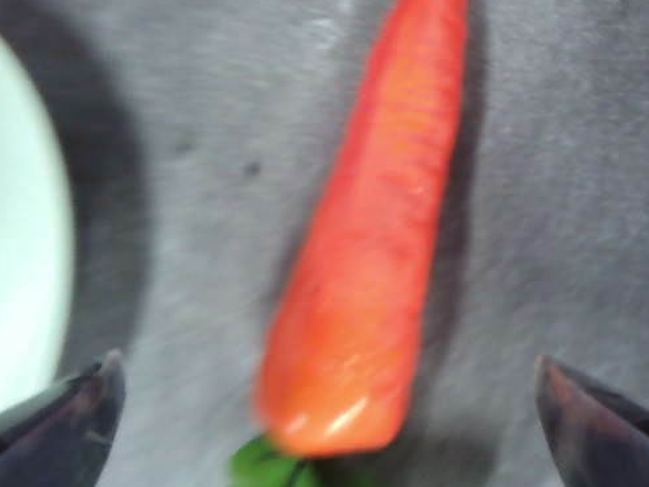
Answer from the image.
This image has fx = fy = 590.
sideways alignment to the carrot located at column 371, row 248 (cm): 1 to the right
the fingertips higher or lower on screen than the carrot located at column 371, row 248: lower
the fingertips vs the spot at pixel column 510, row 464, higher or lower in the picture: higher
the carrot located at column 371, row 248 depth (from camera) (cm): 14
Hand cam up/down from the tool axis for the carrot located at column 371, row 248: up
